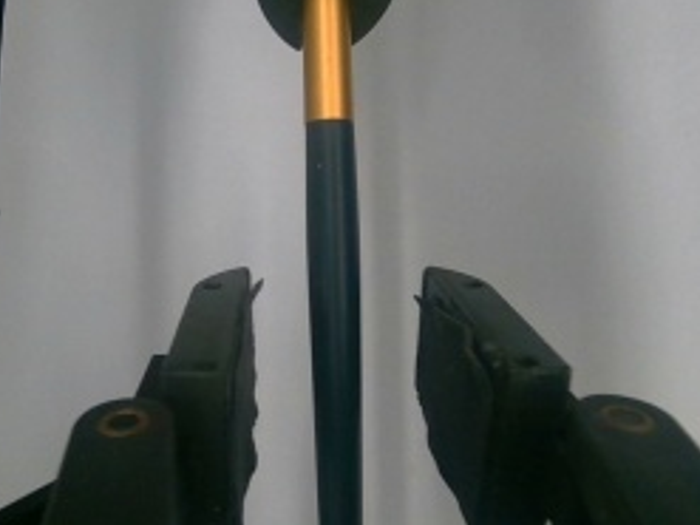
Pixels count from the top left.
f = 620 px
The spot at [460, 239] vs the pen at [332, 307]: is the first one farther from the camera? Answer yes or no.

yes

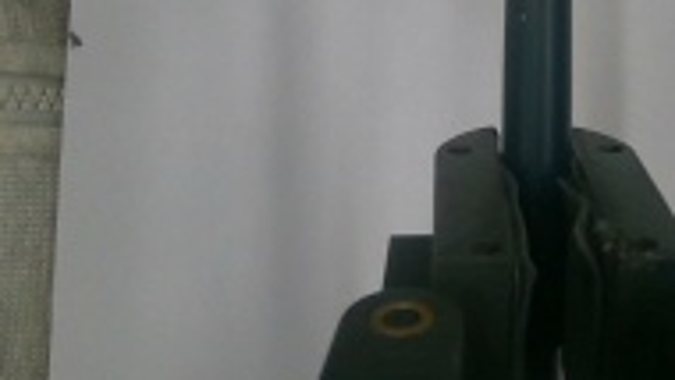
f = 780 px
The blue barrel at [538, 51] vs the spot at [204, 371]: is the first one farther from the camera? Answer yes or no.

no

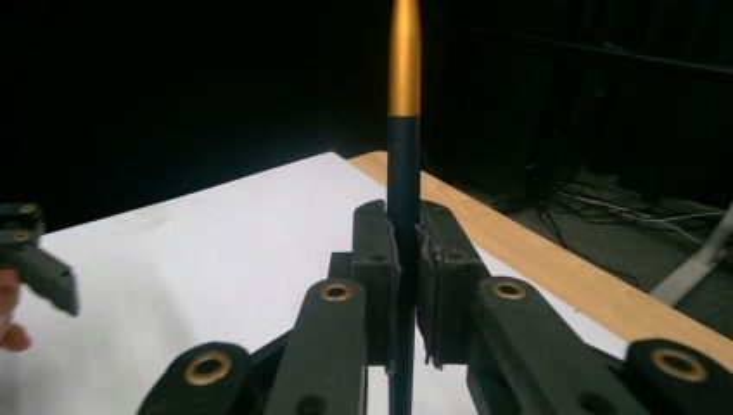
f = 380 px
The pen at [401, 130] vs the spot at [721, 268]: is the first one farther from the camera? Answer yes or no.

no

